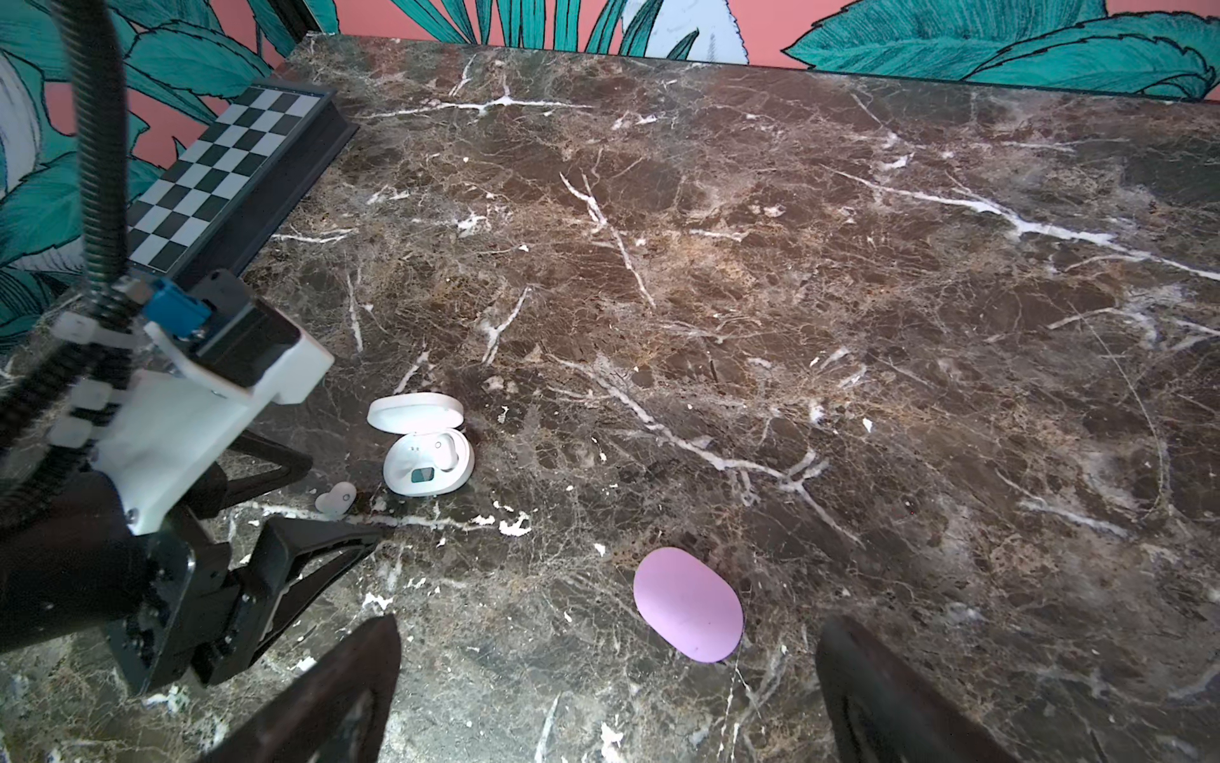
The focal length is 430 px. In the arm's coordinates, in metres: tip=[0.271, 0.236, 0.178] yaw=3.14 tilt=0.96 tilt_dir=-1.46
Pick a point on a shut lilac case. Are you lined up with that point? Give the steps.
Shut lilac case: at (687, 604)
Where the gripper would land if it went straight down: (647, 637)
Error right in the image ≈ 0.023 m
Error up in the image ≈ 0.014 m
Image right, in the arm's axes = (cos(yaw), sin(yaw)) = (cos(3.14), sin(3.14)) = (-1.000, 0.002)
Image up, in the arm's axes = (-sin(yaw), cos(yaw)) = (-0.002, -1.000)
Move = error right * image right + error up * image up = 0.023 * (-1.000, 0.002) + 0.014 * (-0.002, -1.000) = (-0.023, -0.014) m
Target = tip + move = (0.271, 0.236) + (-0.023, -0.014) = (0.248, 0.222) m
Length of the move = sqrt((-0.023)^2 + (-0.014)^2) = 0.027 m
Lined up (within 0.02 m)? 0.027 >= 0.02, so no
